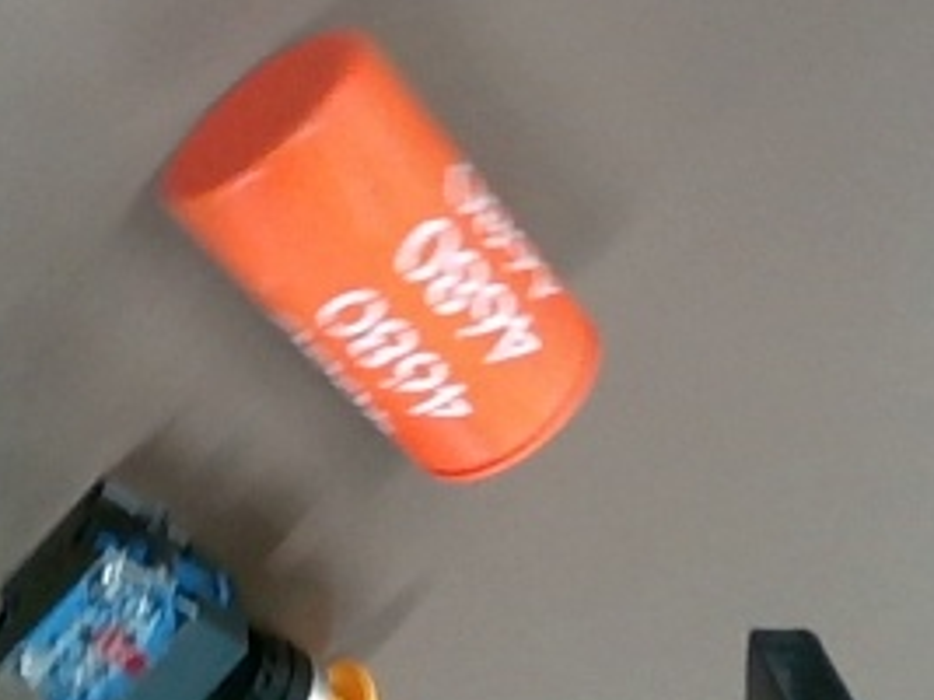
1. To drag the orange cylinder across to the yellow-capped button, does it go up or down in the image?
Down.
2. With respect to the orange cylinder, is the yellow-capped button on the right or the left as seen in the photo?
Left.
3. Please say whether the orange cylinder is narrow enough for gripper fingers that open to 90 mm.
Yes.
